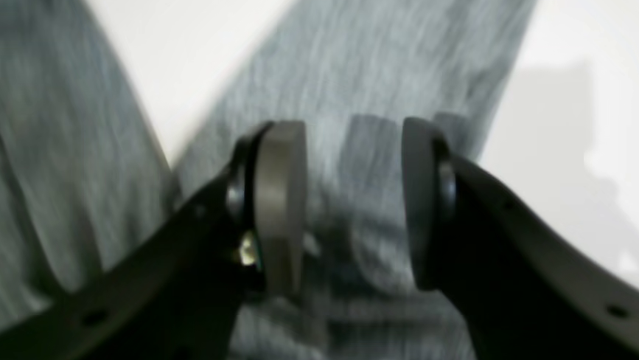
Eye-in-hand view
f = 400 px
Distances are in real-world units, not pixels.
Distance of the point at column 589, row 213 relative to the point at column 145, row 63?

0.189m

which one is more distant the point at column 589, row 213 or the point at column 145, row 63

the point at column 145, row 63

Say the depth of the point at column 522, row 139.

0.135m

Of the point at column 480, row 30 and the point at column 625, row 105, which one is farther from the camera?

the point at column 480, row 30

From this vantage point, how far off is the point at column 542, row 187?

0.132m

Estimate the true distance between the point at column 542, row 187 and the point at column 625, row 105.

0.038m

The point at column 480, row 30 and the point at column 522, row 139: distance?

0.045m

How far away from the viewer does the point at column 570, row 156 sit?

0.129m

